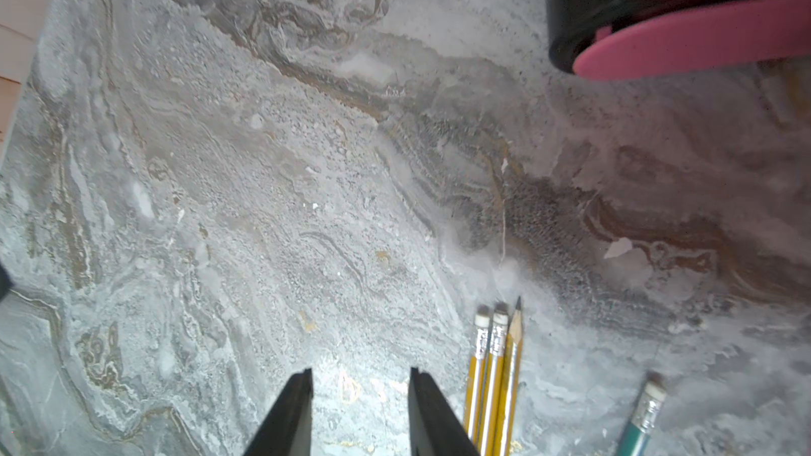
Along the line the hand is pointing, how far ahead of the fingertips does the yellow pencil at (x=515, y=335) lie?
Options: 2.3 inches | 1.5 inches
2.3 inches
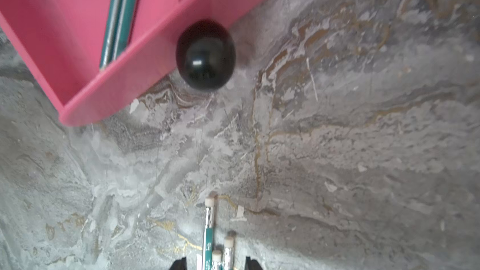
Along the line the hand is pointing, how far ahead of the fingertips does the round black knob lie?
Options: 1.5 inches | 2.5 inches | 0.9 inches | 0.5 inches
1.5 inches
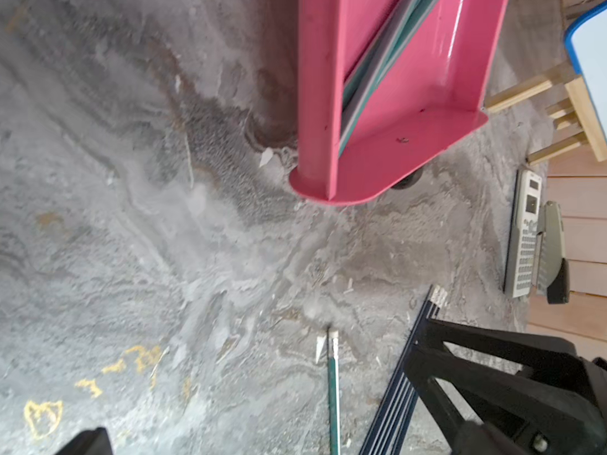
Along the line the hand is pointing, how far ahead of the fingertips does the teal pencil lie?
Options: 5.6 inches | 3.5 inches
5.6 inches
